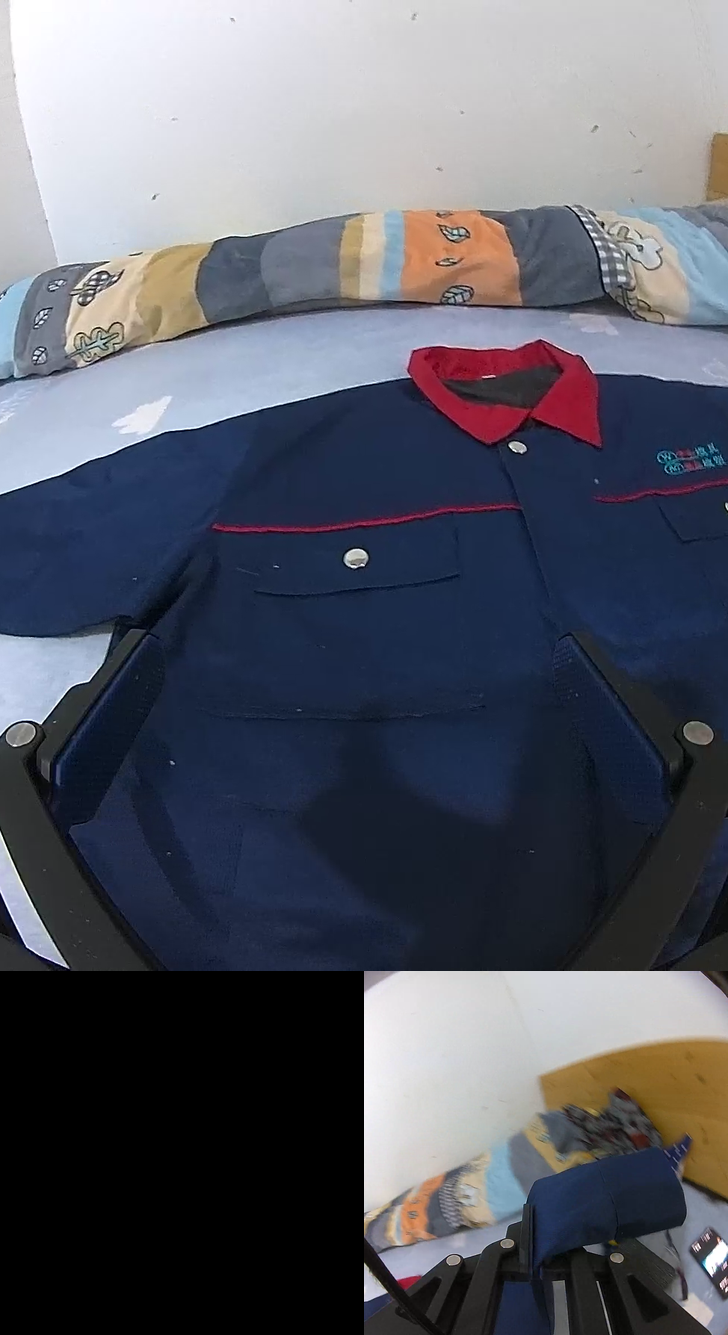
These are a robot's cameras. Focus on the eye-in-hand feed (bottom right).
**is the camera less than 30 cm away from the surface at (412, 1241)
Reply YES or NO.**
NO

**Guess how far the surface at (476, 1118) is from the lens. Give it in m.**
~0.979 m

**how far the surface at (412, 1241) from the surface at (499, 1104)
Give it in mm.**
~887 mm

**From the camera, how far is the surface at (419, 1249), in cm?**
~45.4 cm

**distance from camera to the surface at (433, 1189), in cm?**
~64.2 cm

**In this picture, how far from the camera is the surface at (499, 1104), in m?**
~1.018 m

